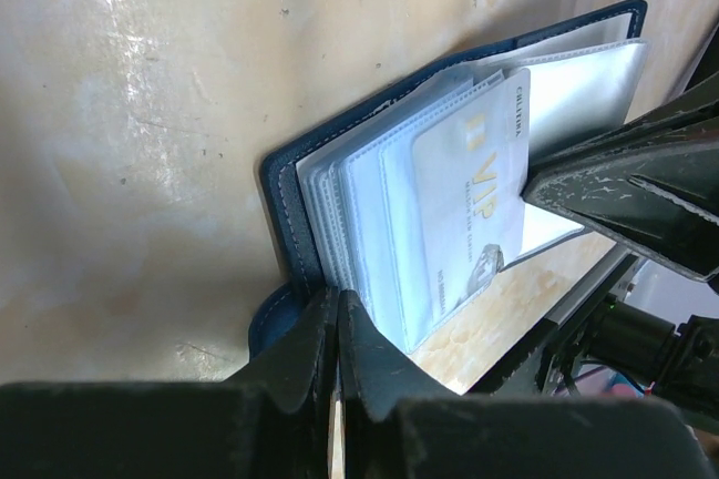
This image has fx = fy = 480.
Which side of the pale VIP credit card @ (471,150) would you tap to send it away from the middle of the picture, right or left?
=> left
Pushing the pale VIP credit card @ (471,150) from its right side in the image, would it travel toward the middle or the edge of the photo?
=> the middle
